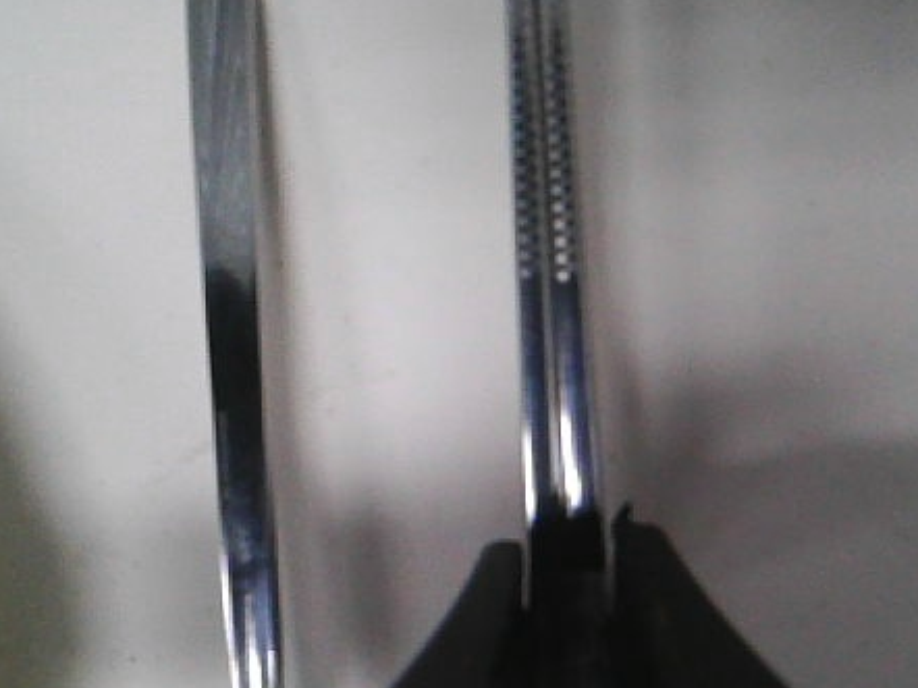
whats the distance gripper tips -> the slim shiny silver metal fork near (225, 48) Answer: about 87 millimeters
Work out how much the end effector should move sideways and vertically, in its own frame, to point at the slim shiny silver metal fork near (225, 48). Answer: 47 millimeters left, then 58 millimeters up
